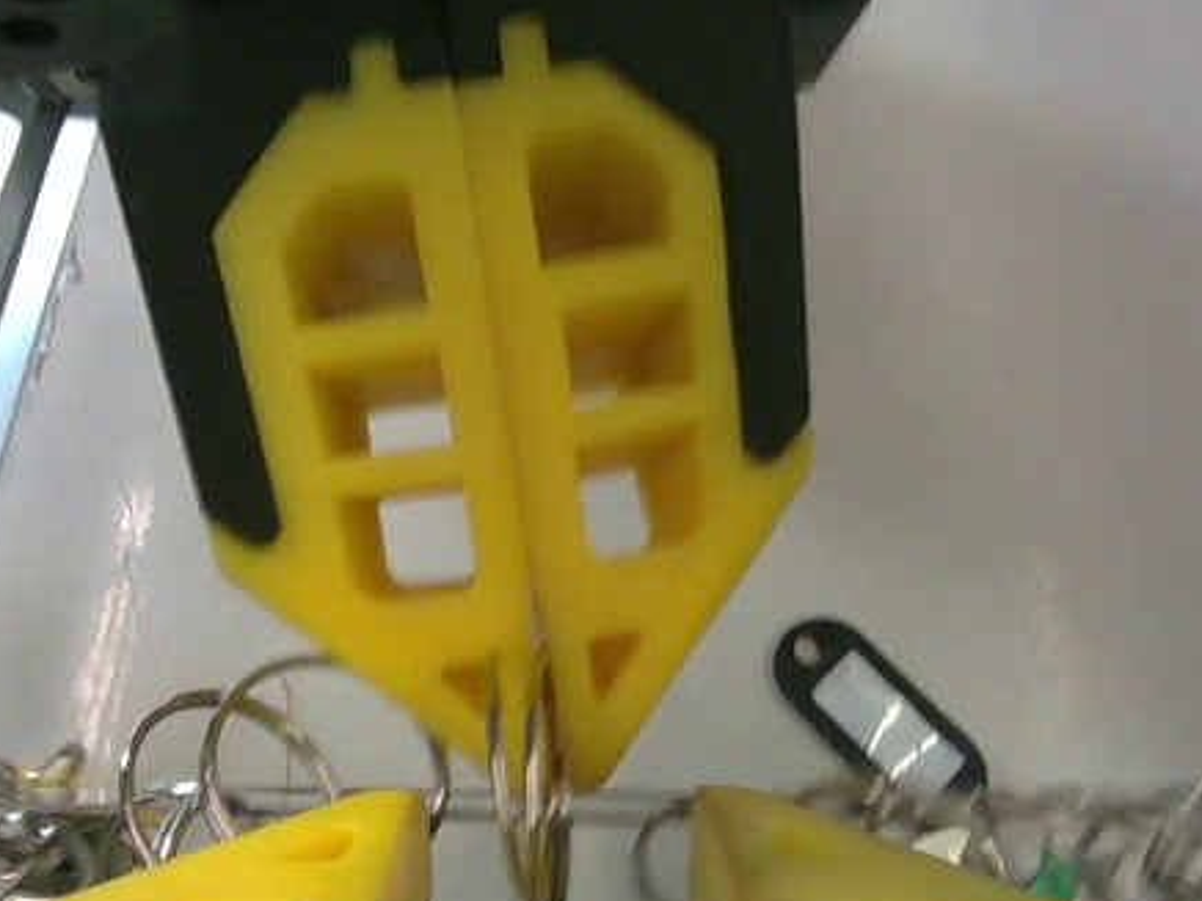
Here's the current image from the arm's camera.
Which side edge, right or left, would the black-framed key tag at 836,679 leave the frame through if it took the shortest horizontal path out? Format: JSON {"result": "right"}
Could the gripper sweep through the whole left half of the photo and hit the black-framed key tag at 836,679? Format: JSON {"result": "no"}
